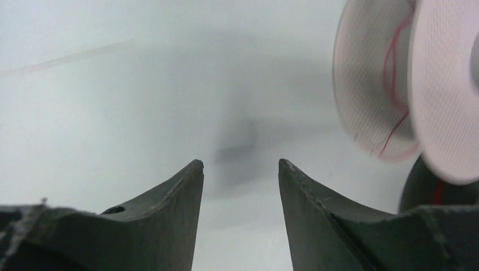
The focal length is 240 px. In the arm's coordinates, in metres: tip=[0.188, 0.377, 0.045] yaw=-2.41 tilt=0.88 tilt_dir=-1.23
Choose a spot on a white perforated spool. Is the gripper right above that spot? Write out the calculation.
White perforated spool: pixel (443, 87)
Going straight down, the gripper lands at: (223, 156)
Gap right in the image ≈ 0.138 m
Gap up in the image ≈ 0.049 m
Image right, in the arm's axes = (cos(yaw), sin(yaw)) = (cos(-2.41), sin(-2.41)) = (-0.744, -0.668)
Image up, in the arm's axes = (-sin(yaw), cos(yaw)) = (0.668, -0.744)
Move = gap right * image right + gap up * image up = 0.138 * (-0.744, -0.668) + 0.049 * (0.668, -0.744) = (-0.070, -0.129) m
Target = tip + move = (0.188, 0.377) + (-0.070, -0.129) = (0.118, 0.248) m
Distance to move = sqrt((-0.070)^2 + (-0.129)^2) = 0.147 m
Lined up (within 0.02 m)? 0.147 >= 0.02, so no
